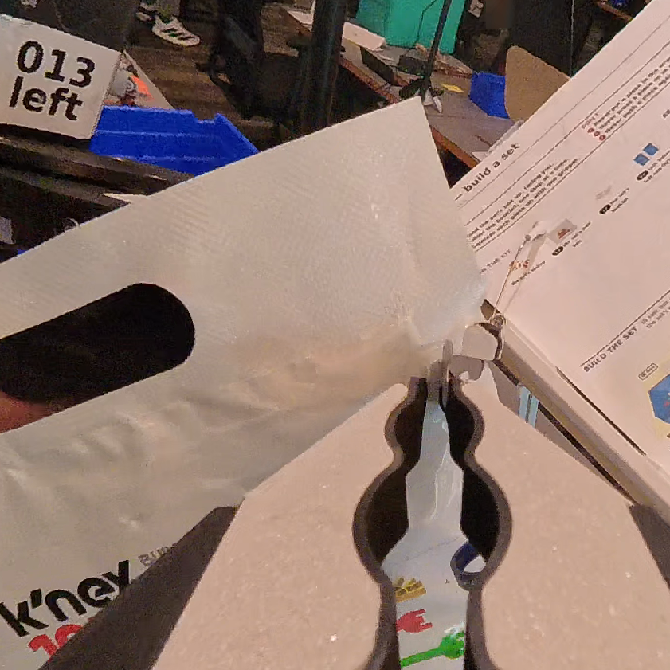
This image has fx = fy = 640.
Prompt: Ranking pixel [624, 423] and pixel [526, 128] by distance from the camera, which comes out farther?
Response: It's pixel [526, 128].

Prompt: is pixel [544, 390] more distant from the lens than pixel [362, 355]
Response: yes

Prompt: the camera and pixel [469, 417] less than 20 cm apart?
Response: yes

Prompt: what depth is pixel [136, 290] at
Response: The depth is 15.0 cm.

Prompt: Depth of pixel [576, 519] from the viewer?
Response: 8.5 cm from the camera.

Prompt: Find the real distance, not the image one, between pixel [469, 417] and pixel [624, 423].
Response: Best guess: 29.9 cm.

